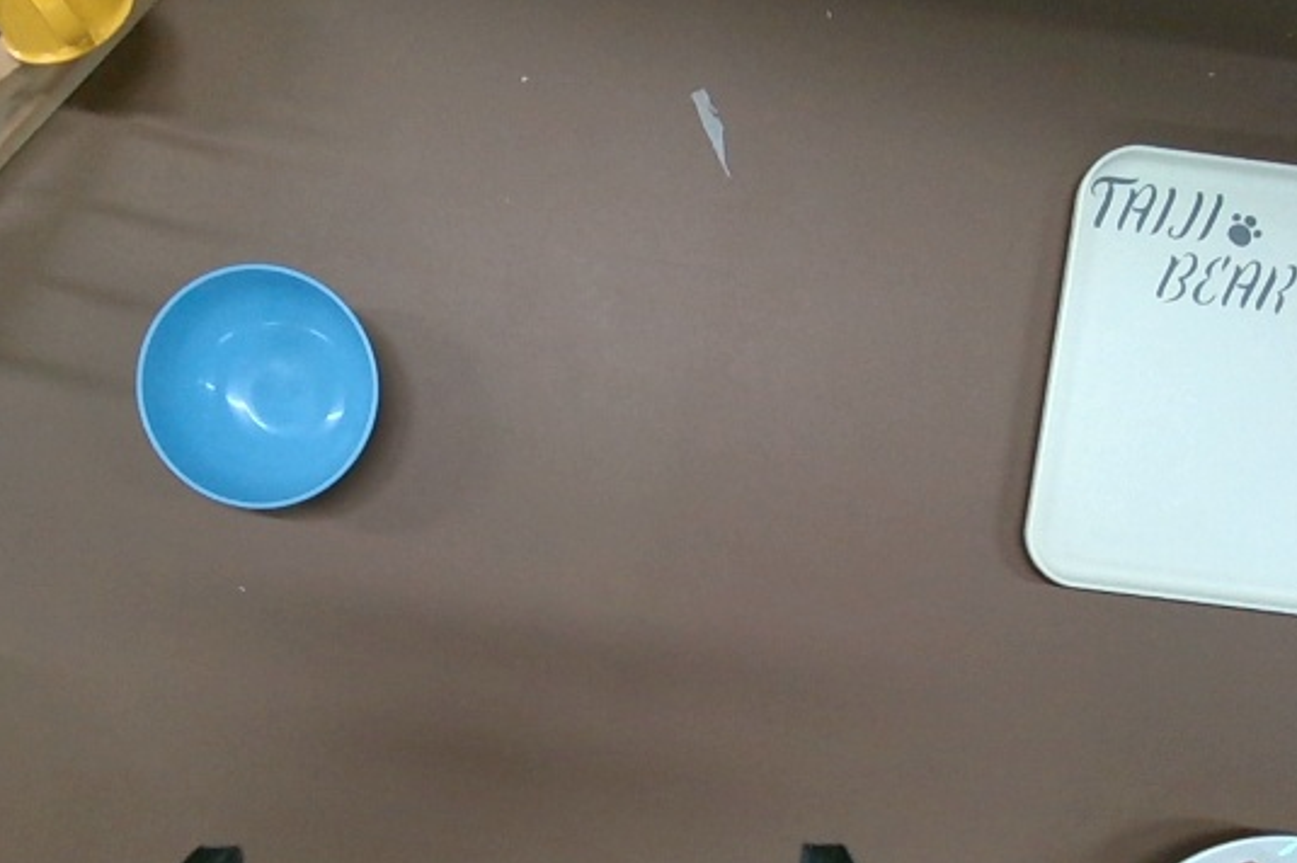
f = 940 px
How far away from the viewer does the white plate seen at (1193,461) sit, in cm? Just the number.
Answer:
56.8
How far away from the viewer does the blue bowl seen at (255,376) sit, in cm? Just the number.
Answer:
55.1
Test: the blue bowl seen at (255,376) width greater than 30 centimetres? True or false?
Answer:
False
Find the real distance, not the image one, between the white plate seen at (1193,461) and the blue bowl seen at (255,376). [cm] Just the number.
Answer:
56.7
